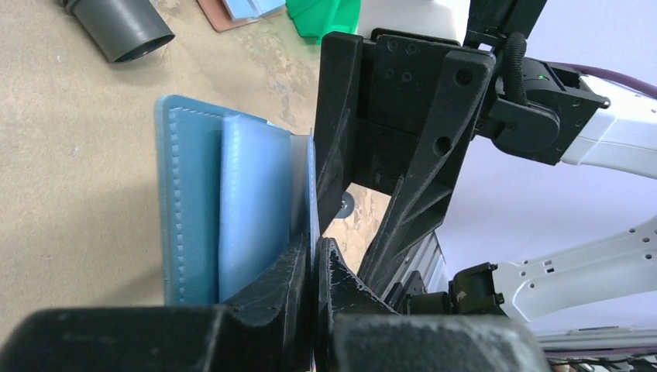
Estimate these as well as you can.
Which one's nearer, the surface at <241, 51> or the surface at <615, 129>?
The surface at <615, 129>.
Depth reading at the surface at <130, 24>, in millimeters? Roughly is fine.
About 206 mm.
Looking at this photo, is the surface at <397, 303> farther from the camera than the surface at <30, 276>? Write 1 for yes and 0 for no.
1
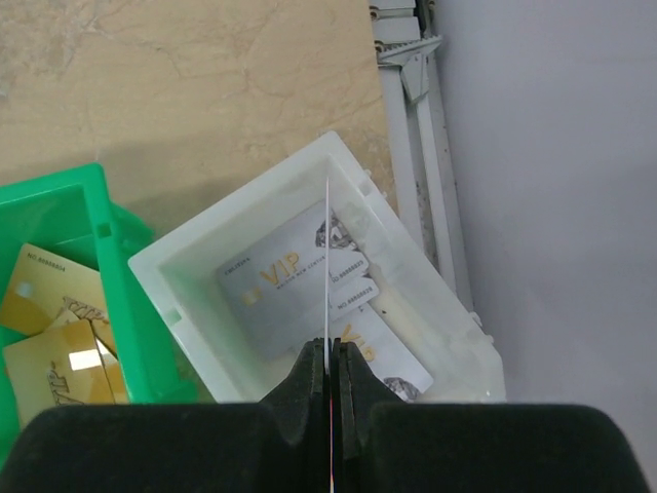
Which one's nearer, the surface at <40, 409> or the surface at <327, 411>?
The surface at <327, 411>.
Depth reading at the surface at <13, 231>, in millimeters? Roughly is fine.
About 250 mm.
Looking at this photo, is the surface at <29, 91> farther from the camera than the surface at <605, 337>? Write 1 for yes and 0 for no.
1
